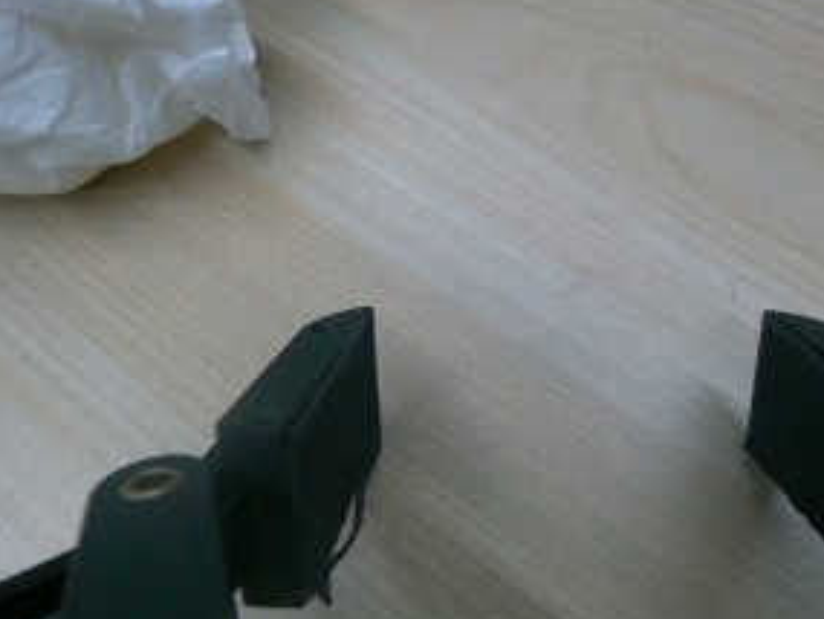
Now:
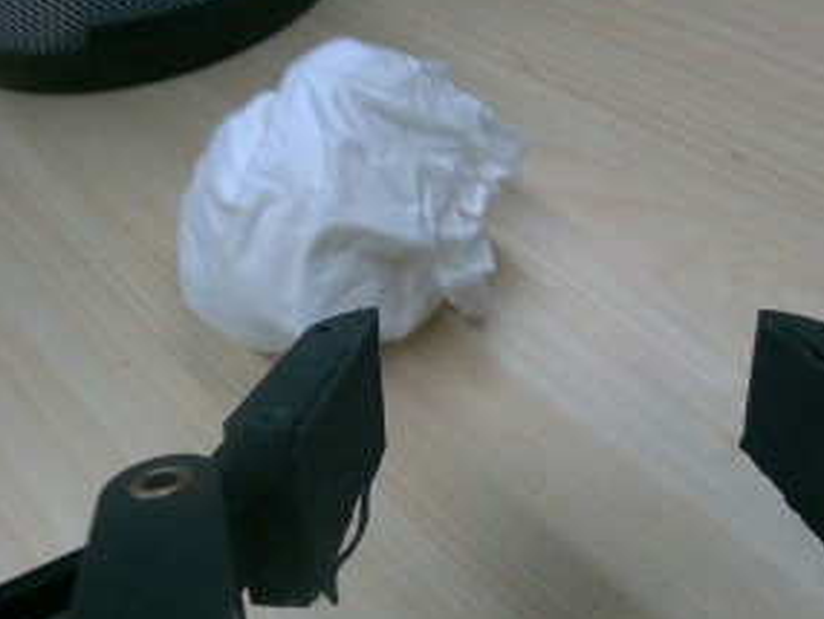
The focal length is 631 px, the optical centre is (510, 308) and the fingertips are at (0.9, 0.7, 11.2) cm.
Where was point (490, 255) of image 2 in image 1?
[248, 44]
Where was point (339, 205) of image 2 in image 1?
out of view
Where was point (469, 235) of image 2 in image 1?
[205, 7]
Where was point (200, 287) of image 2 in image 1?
out of view
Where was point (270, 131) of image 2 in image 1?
out of view
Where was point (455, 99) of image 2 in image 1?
out of view
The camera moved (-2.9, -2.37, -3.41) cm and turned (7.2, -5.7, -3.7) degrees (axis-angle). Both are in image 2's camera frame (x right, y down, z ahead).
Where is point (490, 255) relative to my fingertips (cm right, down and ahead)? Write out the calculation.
Same point in image 1: (248, 44)
Lens distortion: small
With the camera's turn undone = (248, 44) rotated by (-7.2, 5.7, 3.7) degrees = (342, 127)
Shift in x = 342 − 490 = -148 px
Pixels from centre = 342 − 510 = -168 px
Depth = (focal length × move right − pixels from centre × move ahead) / shift = (631 × (-2.9) − (-168) × (-3.41)) / (-148) = (-1829.9 − 572.88) / (-148) = -2402.78 / (-148) = 16.2 cm
Right of the camera = (x − centre x) × depth / focal length = (490 − 510) × 16.2 / 631 = -0.5 cm
Down from the camera = (y − centre y) × depth / focal length = (255 − 308) × 16.2 / 631 = -1.4 cm
Offset = (right, down, depth) − fingertips = (-0.5, -1.4, 16.2) − (0.9, 0.7, 11.2) = (-1.4, -2.1, 5.0) cm
Between the fingers? no
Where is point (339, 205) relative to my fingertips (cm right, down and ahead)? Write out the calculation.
Same point in image 1: out of view, so can't triangulate
Depth by eye ≈ 13.6 cm
Right of the camera = (x − centre x) × depth / focal length = (339 − 510) × 13.6 / 631 = -3.7 cm
Down from the camera = (y − centre y) × depth / focal length = (205 − 308) × 13.6 / 631 = -2.2 cm
Offset = (right, down, depth) − fingertips = (-3.7, -2.2, 13.6) − (0.9, 0.7, 11.2) = (-4.6, -2.9, 2.4) cm
Between the fingers? no
